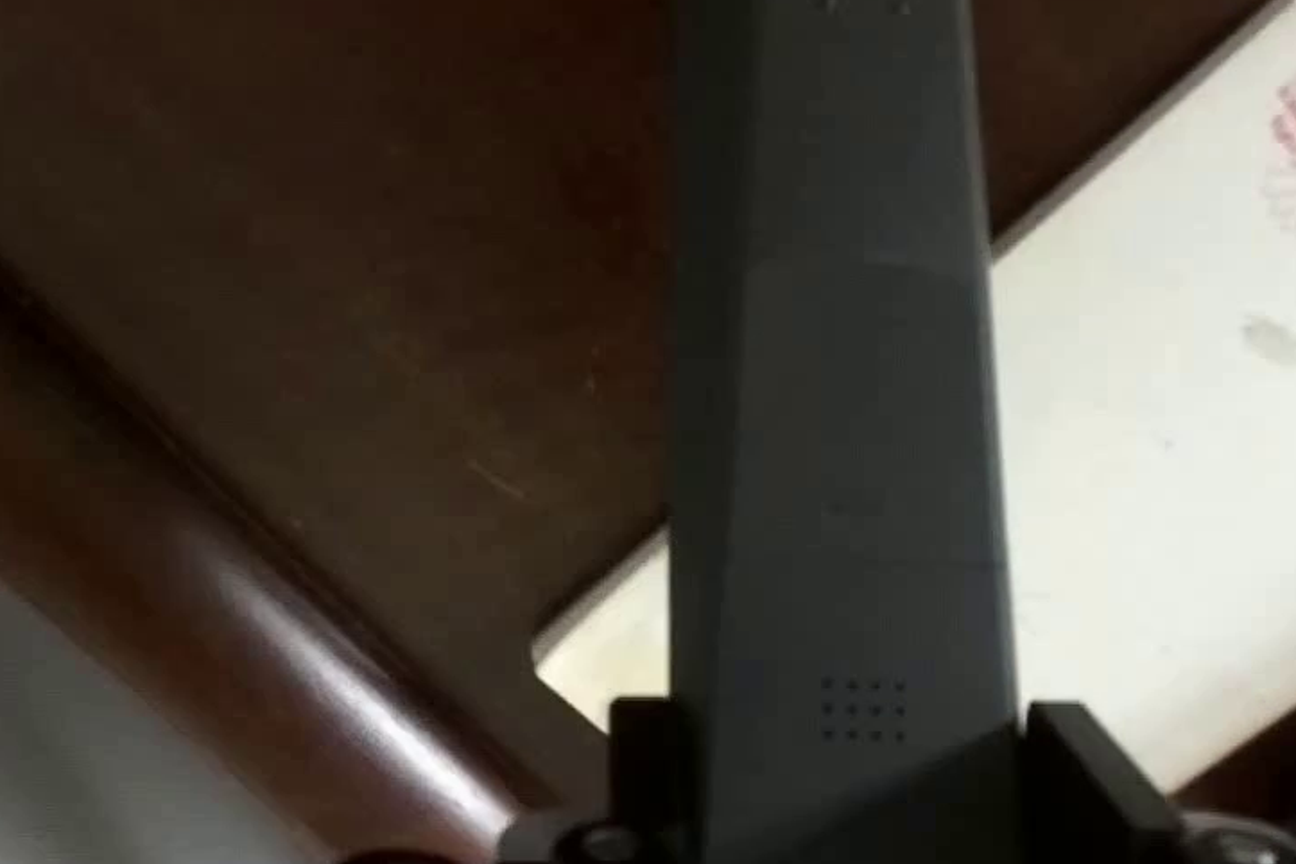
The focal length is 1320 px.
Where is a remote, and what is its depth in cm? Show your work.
Location: (861, 420)
Edges: (671, 527), (1003, 504)
Size in the image = √((1003 - 671)² + (527 - 504)²) = 333 px
Physical size ≈ 4.2 cm
Depth = focal length × physical size / size in the image = 1320 × 4.2 / 333 = 16.6 cm
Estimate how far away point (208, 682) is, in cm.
26.4
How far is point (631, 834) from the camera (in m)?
0.13
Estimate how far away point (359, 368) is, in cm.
26.6
